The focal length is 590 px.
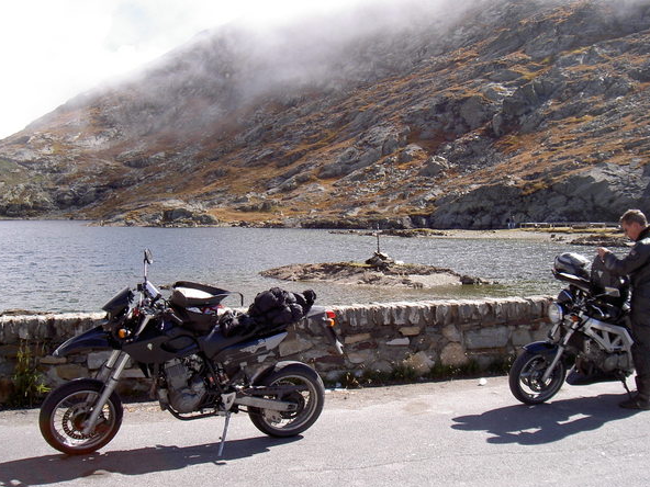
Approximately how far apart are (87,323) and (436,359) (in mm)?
4896

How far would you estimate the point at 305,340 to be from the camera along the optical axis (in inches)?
329

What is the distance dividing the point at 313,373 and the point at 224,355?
106cm

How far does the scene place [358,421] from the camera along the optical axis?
683cm

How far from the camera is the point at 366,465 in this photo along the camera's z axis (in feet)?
17.9

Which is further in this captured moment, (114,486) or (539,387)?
(539,387)

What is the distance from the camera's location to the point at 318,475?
524cm

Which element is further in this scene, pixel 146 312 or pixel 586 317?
pixel 586 317

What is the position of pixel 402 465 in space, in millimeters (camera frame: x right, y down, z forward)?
(708, 2035, 5448)

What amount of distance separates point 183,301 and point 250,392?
3.97ft

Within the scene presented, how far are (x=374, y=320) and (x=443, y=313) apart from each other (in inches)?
41.8

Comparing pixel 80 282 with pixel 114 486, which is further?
pixel 80 282

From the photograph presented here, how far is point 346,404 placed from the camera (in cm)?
759

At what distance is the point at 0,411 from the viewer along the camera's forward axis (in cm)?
720

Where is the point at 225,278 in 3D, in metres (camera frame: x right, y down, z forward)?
(-7.24, 2.53, 43.31)

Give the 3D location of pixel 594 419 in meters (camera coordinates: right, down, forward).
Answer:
(3.07, 2.00, 6.77)

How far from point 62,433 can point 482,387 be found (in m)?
5.38

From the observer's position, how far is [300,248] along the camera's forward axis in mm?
70747

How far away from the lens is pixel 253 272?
4646 cm

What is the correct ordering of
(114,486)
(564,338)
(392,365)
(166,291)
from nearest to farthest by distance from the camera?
(114,486), (564,338), (392,365), (166,291)

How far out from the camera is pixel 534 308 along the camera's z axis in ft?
29.9

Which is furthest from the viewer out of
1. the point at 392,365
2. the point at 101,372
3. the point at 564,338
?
the point at 392,365

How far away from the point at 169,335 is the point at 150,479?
4.48 feet
